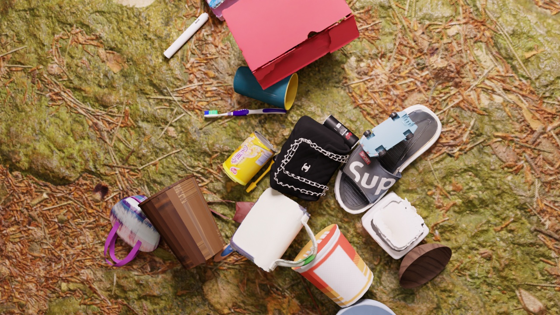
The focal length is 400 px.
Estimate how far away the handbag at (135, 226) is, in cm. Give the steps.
Edges: (125, 197), (125, 264)
True span ~ 15.4 cm
Span in pixels = 264 - 197 = 67 px
Depth = focal length * true span / span in pixels = 400 * 15.4 / 67 = 91.9 cm
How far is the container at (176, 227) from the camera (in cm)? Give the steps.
Edges: (165, 188), (205, 261)
True span ~ 17.9 cm
Span in pixels = sqrt((205 - 165)**2 + (261 - 188)**2) = 83 px
Depth = focal length * true span / span in pixels = 400 * 17.9 / 83 = 86.3 cm
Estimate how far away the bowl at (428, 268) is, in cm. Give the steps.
Edges: (399, 281), (450, 249)
True span ~ 11.8 cm
Span in pixels = sqrt((450 - 399)**2 + (281 - 249)**2) = 60 px
Depth = focal length * true span / span in pixels = 400 * 11.8 / 60 = 78.7 cm
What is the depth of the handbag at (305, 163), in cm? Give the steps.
Edges: (325, 126), (284, 194)
True span ~ 15.7 cm
Span in pixels = sqrt((325 - 284)**2 + (194 - 126)**2) = 79 px
Depth = focal length * true span / span in pixels = 400 * 15.7 / 79 = 79.5 cm
